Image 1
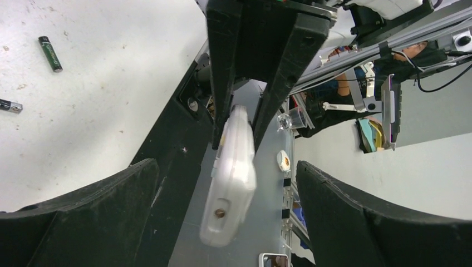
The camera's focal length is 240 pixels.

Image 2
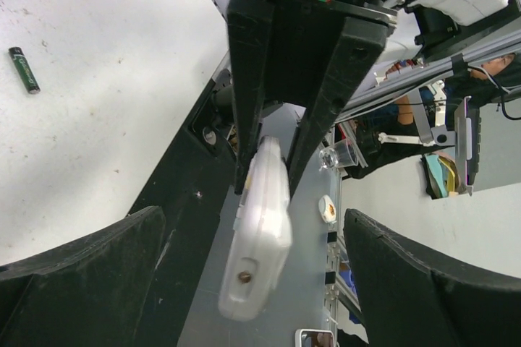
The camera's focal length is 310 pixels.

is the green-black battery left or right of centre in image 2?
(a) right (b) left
b
